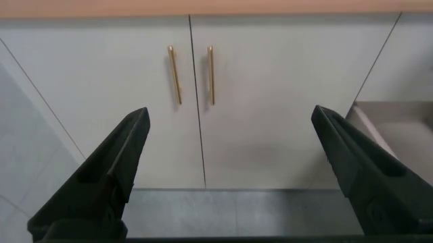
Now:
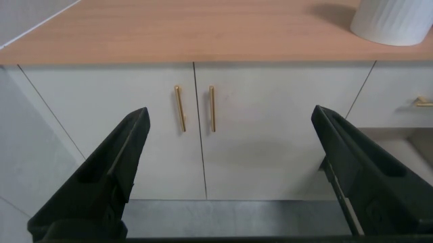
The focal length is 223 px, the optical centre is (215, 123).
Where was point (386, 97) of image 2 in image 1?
[408, 63]
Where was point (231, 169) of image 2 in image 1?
[232, 152]
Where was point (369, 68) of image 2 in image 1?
[391, 24]
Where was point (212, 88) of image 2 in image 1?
[210, 49]
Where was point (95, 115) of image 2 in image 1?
[79, 84]
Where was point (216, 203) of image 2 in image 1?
[216, 194]
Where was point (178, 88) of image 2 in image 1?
[172, 50]
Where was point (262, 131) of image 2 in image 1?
[267, 105]
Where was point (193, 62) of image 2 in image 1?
[189, 15]
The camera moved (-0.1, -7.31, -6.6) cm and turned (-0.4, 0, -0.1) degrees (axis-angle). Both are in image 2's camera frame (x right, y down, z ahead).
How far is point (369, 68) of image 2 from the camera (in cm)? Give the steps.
In image 1: (391, 24)
Lens distortion: small
Without the rotation = (391, 24) rotated by (0.4, 0, 0.1) degrees = (392, 22)
Shift in y = 22 − 68 = -46 px
Pixels from centre = 22 − 123 = -101 px
Depth = (focal length × move down − pixels from centre × move ahead) ÷ shift = (223 × (-7.31) − (-101) × (-6.6)) ÷ (-46) = (-1630.13 − 666.6) ÷ (-46) = -2296.73 ÷ (-46) = 49.9 cm
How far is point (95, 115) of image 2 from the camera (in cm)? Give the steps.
In image 1: (79, 84)
Lens distortion: small
Without the rotation = (79, 84) rotated by (0.4, 0, 0.1) degrees = (79, 82)
Shift in y = 82 − 115 = -33 px
Pixels from centre = 82 − 123 = -41 px
Depth = (focal length × move down − pixels from centre × move ahead) ÷ shift = (223 × (-7.31) − (-41) × (-6.6)) ÷ (-33) = (-1630.13 − 270.6) ÷ (-33) = -1900.73 ÷ (-33) = 57.6 cm
